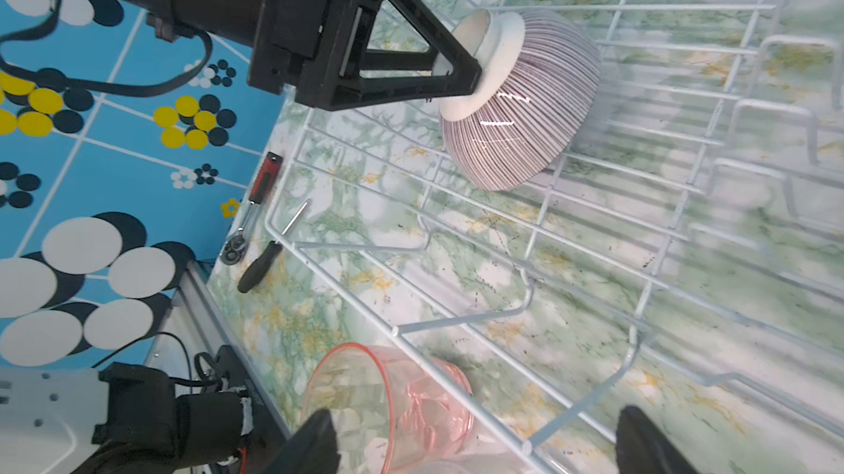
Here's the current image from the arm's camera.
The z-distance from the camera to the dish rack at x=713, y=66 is 25.3 centimetres.
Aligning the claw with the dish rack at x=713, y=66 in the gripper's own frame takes 15.2 centimetres right and 4.3 centimetres up.
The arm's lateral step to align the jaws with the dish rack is 15.2 centimetres right.
